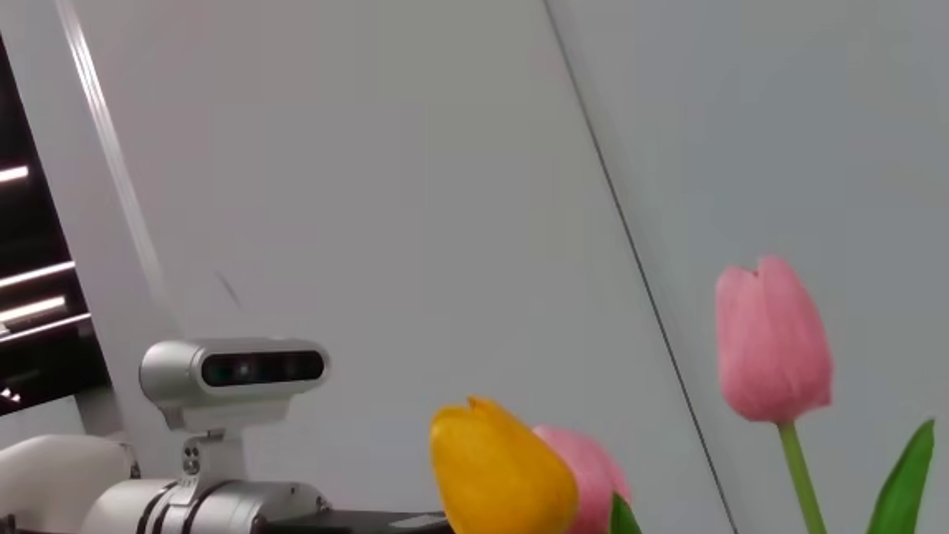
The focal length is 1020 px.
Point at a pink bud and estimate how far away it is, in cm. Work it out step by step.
Position in the image: (777, 369)
Edges: (717, 343), (826, 336)
Span in pixels = √((826 - 717)² + (343 - 336)²) = 109 px
True span ≈ 2.8 cm
Distance = focal length · true span / span in pixels = 1020 · 2.8 / 109 = 26.2 cm
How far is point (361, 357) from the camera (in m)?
0.77
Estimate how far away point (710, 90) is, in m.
0.75
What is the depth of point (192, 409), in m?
0.54
